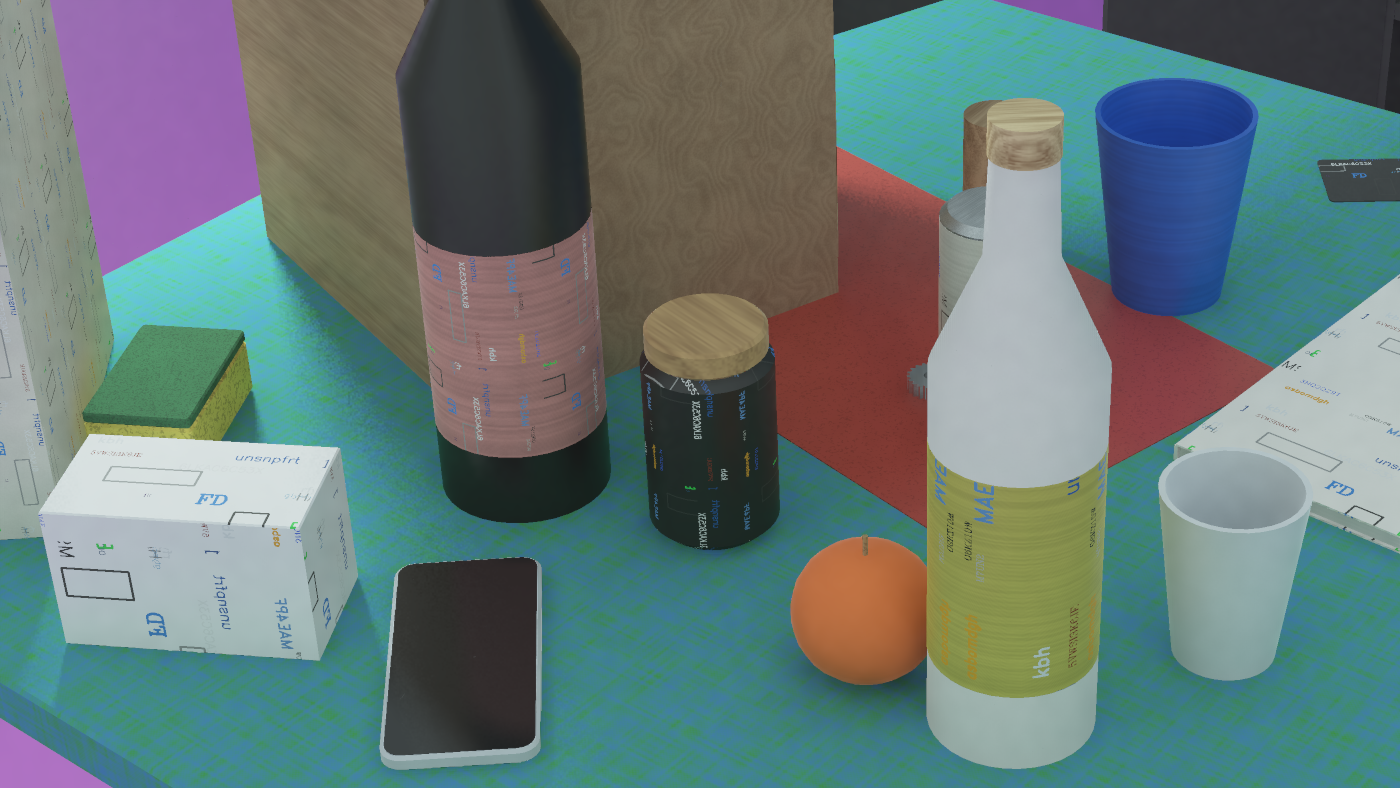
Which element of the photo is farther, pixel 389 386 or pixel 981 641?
pixel 389 386

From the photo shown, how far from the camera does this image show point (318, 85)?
1.445 meters

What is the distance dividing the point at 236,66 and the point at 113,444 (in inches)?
108.98

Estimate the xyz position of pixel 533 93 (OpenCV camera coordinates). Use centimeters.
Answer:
(-7.7, -13.9, 121.7)

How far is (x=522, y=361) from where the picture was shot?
1285mm

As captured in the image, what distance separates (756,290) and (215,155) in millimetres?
2359

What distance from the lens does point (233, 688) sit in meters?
1.233

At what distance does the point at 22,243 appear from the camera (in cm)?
129.3

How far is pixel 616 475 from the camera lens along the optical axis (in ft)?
4.492

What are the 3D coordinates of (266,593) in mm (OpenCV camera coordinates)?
(-202, 93, 1230)

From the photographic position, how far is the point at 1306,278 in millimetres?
1508

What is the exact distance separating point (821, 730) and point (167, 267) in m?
0.586

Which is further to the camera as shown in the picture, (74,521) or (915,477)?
(915,477)

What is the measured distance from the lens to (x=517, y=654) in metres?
1.232

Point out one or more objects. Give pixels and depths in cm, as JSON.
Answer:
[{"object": "jar", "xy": [710, 421], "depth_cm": 126.1}, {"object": "cup", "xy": [1172, 189], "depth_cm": 142.4}]

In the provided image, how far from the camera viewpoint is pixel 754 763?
1.171m

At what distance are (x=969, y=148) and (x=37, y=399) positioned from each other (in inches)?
21.43

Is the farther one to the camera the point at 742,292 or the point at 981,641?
the point at 742,292
